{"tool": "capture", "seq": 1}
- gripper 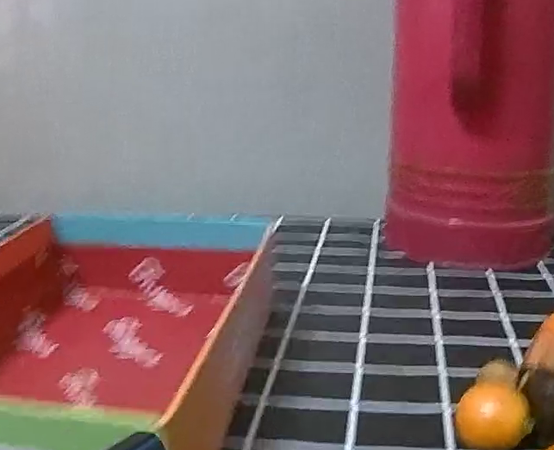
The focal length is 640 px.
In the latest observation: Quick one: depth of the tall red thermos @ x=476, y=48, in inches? 16.7
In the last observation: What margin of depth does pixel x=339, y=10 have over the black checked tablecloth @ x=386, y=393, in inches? 11.4
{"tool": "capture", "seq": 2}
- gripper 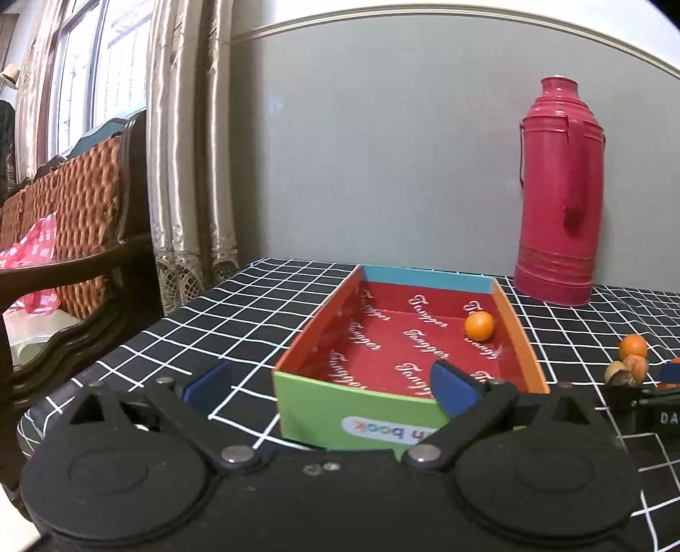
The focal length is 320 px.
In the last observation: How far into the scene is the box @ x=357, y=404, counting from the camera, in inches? 6.5
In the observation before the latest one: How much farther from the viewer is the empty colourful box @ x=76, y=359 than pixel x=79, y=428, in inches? 6.1
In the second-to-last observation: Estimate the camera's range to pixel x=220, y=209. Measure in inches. 27.0
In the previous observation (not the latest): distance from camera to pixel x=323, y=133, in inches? 25.5
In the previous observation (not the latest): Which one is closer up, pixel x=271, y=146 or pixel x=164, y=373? pixel x=164, y=373
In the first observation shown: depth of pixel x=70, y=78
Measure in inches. 26.8
